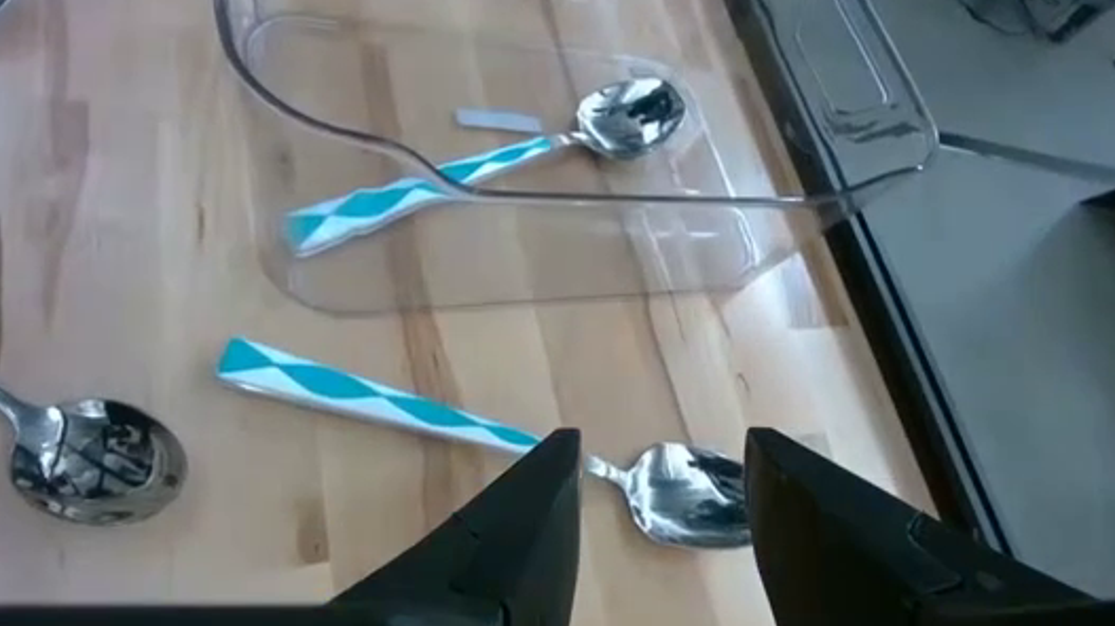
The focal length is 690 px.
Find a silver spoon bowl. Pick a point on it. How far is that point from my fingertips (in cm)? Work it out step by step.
Where the fingertips would meet: pixel (680, 462), depth ≈ 10.9 cm
Silver spoon bowl: pixel (98, 457), depth ≈ 17.8 cm
Ahead = object depth - fingertip depth = 17.8 - 10.9 = 6.9 cm
Right of the fingertips ≈ -14.5 cm
Down from the fingertips ≈ 1.1 cm
Straight-line distance = sqrt(ahead^2 + right^2 + down^2) = sqrt(6.9^2 + (-14.5)^2 + 1.1^2) = 16.1 cm
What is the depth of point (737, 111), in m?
0.41
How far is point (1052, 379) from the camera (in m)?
1.94
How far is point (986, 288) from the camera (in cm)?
200.4
